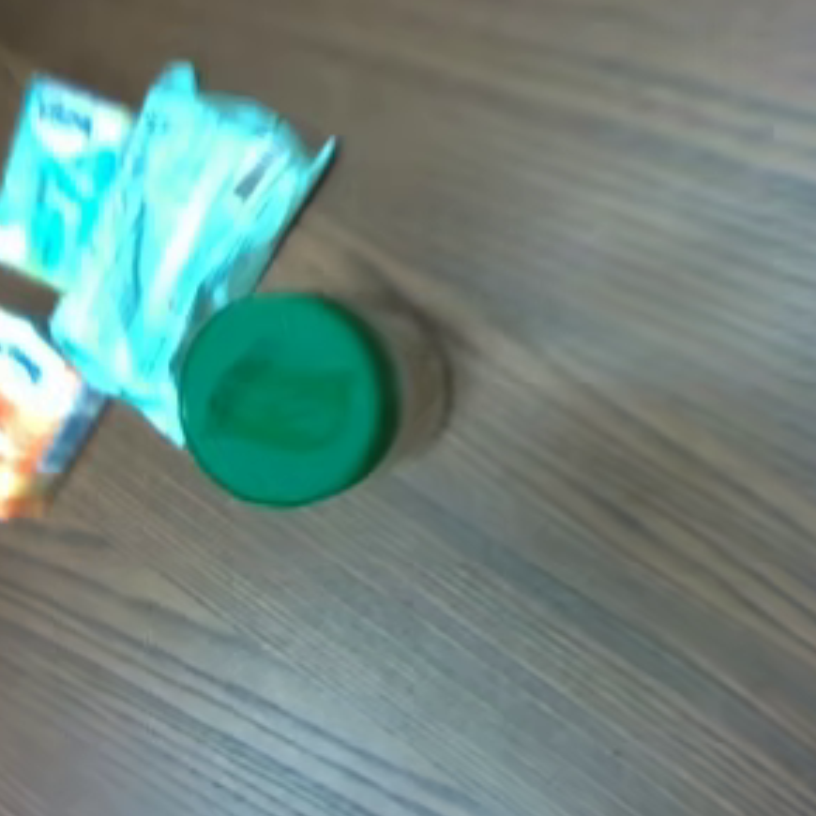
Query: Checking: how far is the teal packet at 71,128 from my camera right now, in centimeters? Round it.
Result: Approx. 36 centimeters.
